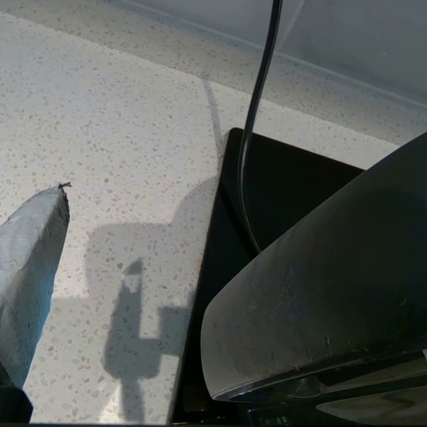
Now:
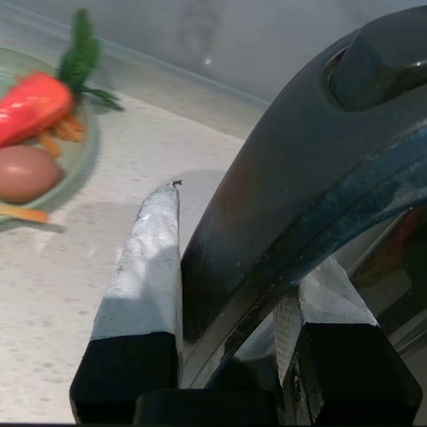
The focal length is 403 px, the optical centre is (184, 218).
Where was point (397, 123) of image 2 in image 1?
on the gripper
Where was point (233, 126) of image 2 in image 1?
[116, 37]
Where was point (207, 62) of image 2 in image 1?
out of view
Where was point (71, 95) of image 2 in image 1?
out of view
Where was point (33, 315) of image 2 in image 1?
out of view
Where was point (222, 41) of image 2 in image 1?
out of view
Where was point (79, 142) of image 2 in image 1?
out of view
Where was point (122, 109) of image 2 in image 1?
out of view
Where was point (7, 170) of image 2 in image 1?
out of view
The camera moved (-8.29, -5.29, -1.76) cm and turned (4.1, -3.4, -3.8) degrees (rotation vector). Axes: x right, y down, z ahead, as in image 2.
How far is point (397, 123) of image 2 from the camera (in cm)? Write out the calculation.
In image 1: it moves with the camera, so can't triangulate
Depth: about 7.2 cm
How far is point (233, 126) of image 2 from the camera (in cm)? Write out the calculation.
In image 1: (116, 37)
Lens distortion: small
Without the rotation = (116, 37) rotated by (-4.1, 3.4, 3.8) degrees = (153, 69)
Shift in x = 153 - 233 = -80 px
Pixels from centre = 153 - 184 = -31 px
Depth = (focal length * move right - pixels from centre * move ahead) / shift = (403 * (-8.29) - (-31) * (-1.76)) / (-80) = (-3340.87 - 54.56) / (-80) = -3395.43 / (-80) = 42.4 cm
